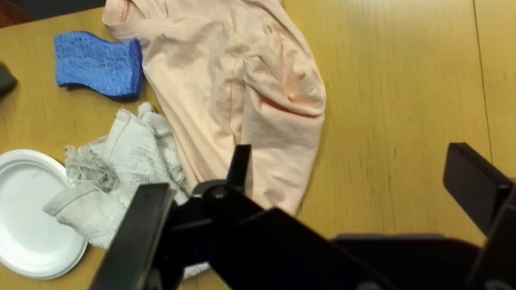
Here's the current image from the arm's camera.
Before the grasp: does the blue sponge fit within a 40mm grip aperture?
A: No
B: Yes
A
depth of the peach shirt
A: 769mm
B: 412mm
B
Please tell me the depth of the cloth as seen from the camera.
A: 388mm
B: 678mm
A
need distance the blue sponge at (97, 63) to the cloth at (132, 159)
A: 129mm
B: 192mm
A
